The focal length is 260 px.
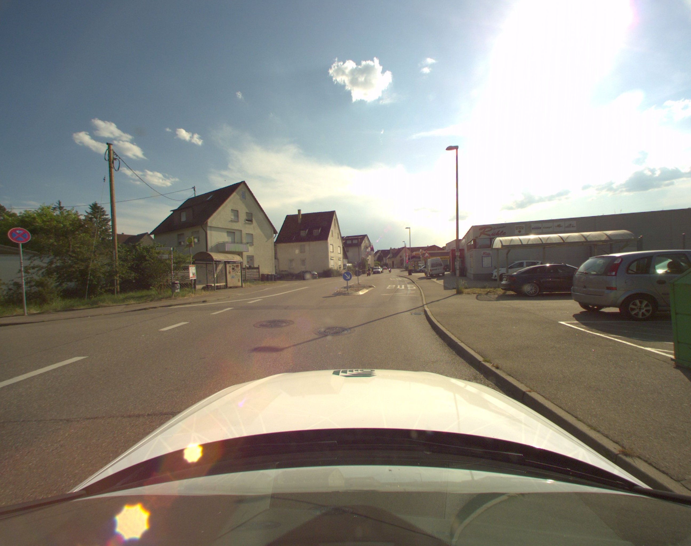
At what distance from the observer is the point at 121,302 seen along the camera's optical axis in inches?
499

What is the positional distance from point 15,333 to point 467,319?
1312 cm

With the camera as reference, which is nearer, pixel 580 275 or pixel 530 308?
pixel 580 275

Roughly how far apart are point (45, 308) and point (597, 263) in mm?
20977

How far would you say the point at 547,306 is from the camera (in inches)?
335

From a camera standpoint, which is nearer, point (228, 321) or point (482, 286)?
point (228, 321)

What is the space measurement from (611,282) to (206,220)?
30.4 meters

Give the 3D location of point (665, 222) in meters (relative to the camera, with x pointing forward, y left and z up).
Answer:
(18.37, -22.38, 3.43)

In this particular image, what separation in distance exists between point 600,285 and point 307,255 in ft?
143

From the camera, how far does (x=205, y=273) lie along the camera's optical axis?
60.6ft

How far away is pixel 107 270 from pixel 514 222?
30.4m

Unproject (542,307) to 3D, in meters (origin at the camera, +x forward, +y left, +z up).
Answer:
(8.38, -6.24, -1.15)

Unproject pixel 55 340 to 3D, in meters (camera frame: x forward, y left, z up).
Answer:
(6.38, 7.26, -1.68)

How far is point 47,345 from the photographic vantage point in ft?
19.5

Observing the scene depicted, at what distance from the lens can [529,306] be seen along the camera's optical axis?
8.67 metres

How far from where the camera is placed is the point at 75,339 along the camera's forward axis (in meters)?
6.35

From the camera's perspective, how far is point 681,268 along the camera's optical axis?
3445 mm

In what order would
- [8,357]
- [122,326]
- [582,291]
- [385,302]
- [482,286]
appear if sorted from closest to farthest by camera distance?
[8,357] → [582,291] → [122,326] → [385,302] → [482,286]

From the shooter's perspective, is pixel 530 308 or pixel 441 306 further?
pixel 441 306

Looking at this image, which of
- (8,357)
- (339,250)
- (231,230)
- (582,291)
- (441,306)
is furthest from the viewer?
(339,250)

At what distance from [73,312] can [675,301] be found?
17.8 meters

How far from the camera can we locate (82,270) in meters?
13.8

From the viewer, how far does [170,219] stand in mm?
34001
